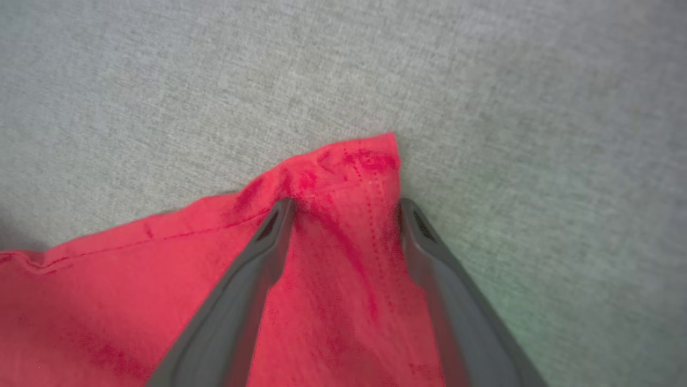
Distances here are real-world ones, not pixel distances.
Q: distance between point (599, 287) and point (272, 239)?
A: 0.109 metres.
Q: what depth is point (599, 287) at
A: 0.083 metres.
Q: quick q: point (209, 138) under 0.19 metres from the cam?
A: Yes.
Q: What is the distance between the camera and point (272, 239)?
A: 0.082 metres.
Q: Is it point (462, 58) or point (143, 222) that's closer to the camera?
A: Point (462, 58).
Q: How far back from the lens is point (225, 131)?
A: 0.103 metres.
